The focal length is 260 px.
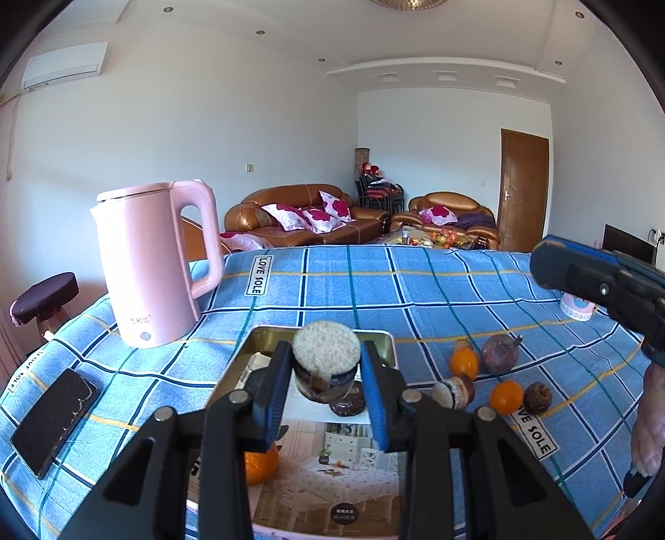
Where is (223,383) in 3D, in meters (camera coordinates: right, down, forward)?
(-0.086, 0.084, 0.192)

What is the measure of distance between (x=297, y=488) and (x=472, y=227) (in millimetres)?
3490

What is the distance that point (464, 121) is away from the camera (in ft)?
10.087

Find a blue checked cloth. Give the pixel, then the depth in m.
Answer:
(437, 291), 0.399 m

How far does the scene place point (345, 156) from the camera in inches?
155.06

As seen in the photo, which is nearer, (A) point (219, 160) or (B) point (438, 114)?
(A) point (219, 160)

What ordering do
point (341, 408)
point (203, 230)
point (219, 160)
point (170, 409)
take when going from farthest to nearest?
point (219, 160), point (203, 230), point (341, 408), point (170, 409)

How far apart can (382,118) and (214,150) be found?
3150 mm

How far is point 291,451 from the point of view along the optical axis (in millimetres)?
172

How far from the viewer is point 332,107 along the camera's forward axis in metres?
3.362

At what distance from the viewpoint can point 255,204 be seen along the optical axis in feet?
7.919

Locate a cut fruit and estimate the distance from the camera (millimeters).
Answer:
(326, 366), 107 millimeters

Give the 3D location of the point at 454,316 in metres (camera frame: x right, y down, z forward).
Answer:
(0.197, 0.050, 0.350)

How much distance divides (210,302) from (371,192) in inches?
151.29

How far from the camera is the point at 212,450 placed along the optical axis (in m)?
0.052

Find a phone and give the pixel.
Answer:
[52, 420]

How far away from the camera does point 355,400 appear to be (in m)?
0.197

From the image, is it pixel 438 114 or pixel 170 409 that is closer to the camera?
pixel 170 409

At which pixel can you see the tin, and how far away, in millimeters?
[385,343], 252 millimeters

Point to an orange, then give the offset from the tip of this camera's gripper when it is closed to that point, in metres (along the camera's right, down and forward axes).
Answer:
(260, 463), offset (-0.042, 0.084, 0.003)

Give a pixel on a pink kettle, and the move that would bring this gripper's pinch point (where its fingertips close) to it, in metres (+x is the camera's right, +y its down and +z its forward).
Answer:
(154, 262), offset (-0.217, -0.062, 0.139)

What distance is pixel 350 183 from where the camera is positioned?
13.731 feet

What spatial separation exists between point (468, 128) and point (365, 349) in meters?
4.564
